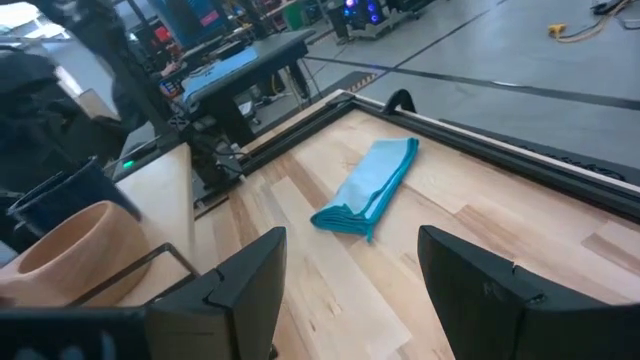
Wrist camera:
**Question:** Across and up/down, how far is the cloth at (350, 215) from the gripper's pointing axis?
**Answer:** Right: 2.9 centimetres, down: 14.3 centimetres.

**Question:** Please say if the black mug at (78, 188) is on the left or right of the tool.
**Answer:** Left.

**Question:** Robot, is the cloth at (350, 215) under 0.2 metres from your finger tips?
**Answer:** No.

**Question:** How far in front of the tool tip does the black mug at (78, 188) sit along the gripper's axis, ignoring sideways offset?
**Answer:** Around 23.8 centimetres.

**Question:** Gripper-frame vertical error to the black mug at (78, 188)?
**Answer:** Down: 7.7 centimetres.

